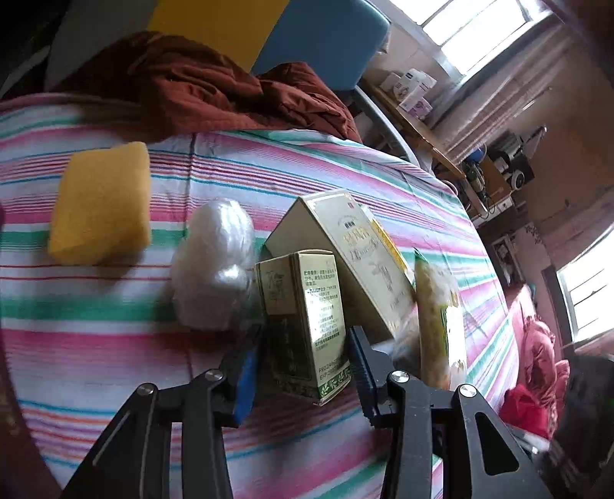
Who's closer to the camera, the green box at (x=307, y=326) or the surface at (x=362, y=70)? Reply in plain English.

Looks like the green box at (x=307, y=326).

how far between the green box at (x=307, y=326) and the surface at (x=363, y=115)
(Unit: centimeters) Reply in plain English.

129.1 cm

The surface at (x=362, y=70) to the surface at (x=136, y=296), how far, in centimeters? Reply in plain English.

Somewhere around 94.1 cm.

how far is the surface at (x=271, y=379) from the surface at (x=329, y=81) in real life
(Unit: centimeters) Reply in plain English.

Roughly 87.5 cm in a straight line.

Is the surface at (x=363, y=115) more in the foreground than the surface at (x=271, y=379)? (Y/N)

N

